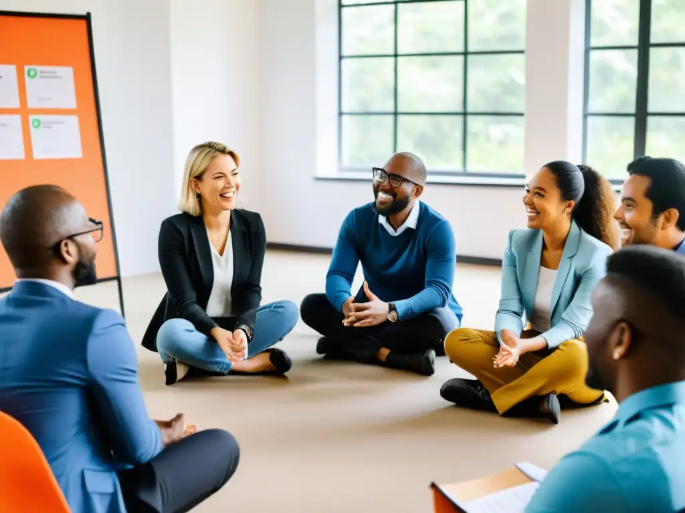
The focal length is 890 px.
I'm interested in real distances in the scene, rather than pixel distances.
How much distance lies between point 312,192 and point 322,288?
6.65 ft

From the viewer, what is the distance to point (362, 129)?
8.16 meters

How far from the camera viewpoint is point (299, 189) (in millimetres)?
8156

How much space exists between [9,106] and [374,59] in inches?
143

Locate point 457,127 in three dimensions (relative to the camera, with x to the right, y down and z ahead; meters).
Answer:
(0.98, -1.10, 7.61)

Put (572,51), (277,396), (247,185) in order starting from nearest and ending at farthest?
(277,396), (572,51), (247,185)

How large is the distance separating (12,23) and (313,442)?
333 centimetres

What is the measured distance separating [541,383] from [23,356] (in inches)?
84.7

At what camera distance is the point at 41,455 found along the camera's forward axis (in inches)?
59.7

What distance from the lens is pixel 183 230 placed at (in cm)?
390

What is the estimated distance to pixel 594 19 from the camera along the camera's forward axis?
6828mm

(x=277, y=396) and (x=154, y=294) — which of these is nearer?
(x=277, y=396)

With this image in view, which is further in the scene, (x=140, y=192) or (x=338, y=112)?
(x=338, y=112)

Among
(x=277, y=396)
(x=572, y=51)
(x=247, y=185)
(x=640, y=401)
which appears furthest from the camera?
(x=247, y=185)

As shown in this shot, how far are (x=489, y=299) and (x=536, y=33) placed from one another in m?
2.27

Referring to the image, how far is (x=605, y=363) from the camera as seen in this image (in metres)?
1.34

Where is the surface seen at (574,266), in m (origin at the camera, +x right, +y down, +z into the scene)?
(0.89, 0.04, 3.41)

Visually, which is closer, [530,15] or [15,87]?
[15,87]

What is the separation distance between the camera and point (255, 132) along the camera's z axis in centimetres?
823

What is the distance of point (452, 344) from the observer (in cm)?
358

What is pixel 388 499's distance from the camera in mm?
2670

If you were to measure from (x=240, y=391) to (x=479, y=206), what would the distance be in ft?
12.7

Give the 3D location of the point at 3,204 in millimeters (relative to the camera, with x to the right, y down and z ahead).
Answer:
(-1940, -301, 5090)
